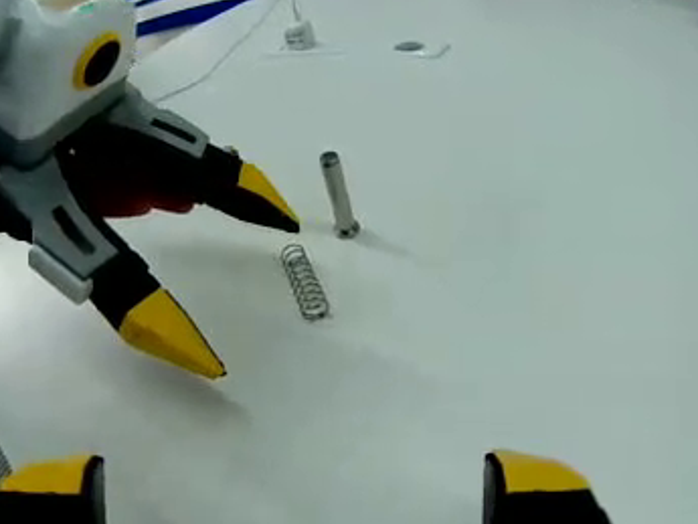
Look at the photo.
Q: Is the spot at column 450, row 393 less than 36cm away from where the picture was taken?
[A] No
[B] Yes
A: B
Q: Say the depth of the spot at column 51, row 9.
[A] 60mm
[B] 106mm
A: B
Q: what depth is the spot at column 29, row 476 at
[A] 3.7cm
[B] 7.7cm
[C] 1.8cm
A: B
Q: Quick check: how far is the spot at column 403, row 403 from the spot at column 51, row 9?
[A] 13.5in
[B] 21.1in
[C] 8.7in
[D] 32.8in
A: C
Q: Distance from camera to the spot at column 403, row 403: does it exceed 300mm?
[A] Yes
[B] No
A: B
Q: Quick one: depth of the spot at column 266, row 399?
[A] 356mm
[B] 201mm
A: B
